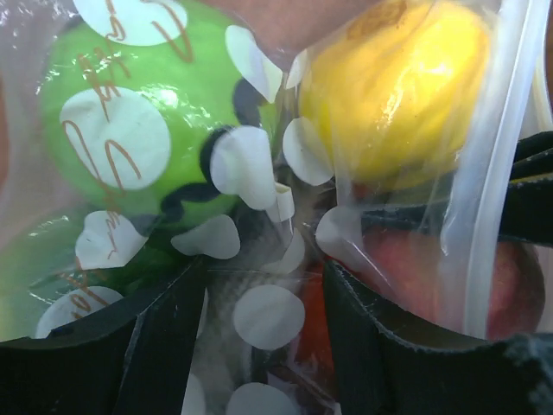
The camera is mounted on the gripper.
The gripper must shift which way to line up with the green apple at (135,111), left or right?
left

